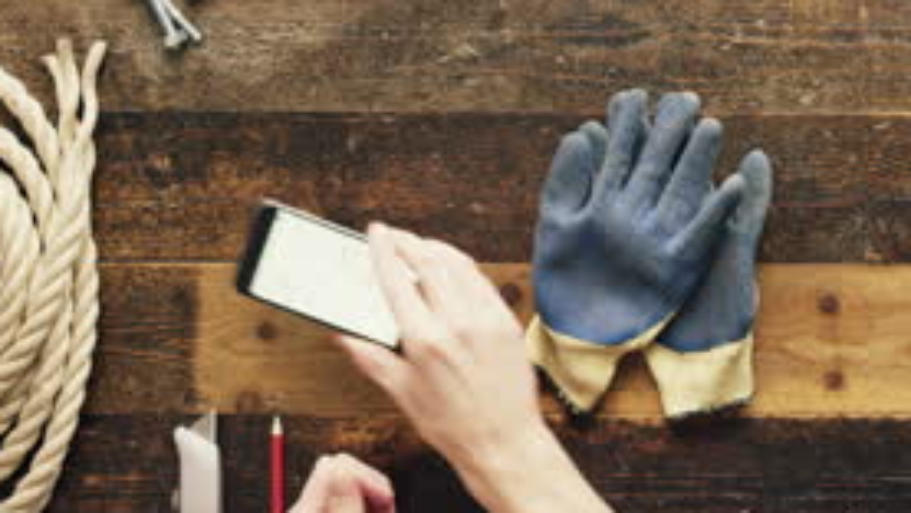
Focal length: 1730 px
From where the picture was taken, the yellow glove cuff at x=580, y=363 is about 130 centimetres away.
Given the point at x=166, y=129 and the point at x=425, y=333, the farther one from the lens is the point at x=166, y=129.
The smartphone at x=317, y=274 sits 125 centimetres from the camera.
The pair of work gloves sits 128 centimetres from the camera.
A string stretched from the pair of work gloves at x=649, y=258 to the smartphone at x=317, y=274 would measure 24 centimetres.
